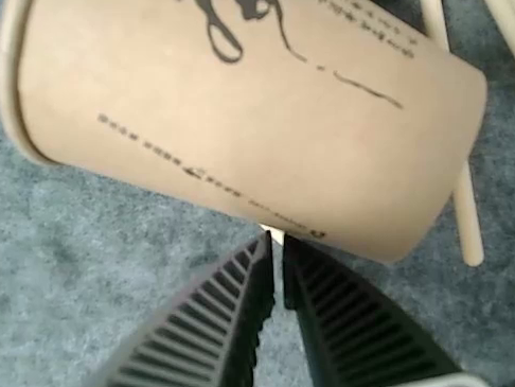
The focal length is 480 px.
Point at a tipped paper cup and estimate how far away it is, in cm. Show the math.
Pixel: (241, 95)
Opposite edges: (3, 7), (474, 142)
Span in pixels = sqrt((474 - 3)^2 + (142 - 7)^2) = 490 px
Real span: about 8.9 cm
Depth = focal length * real span / span in pixels = 480 * 8.9 / 490 = 8.7 cm
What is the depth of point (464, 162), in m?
0.098
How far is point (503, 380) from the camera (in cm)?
14.2
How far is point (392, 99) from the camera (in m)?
0.093
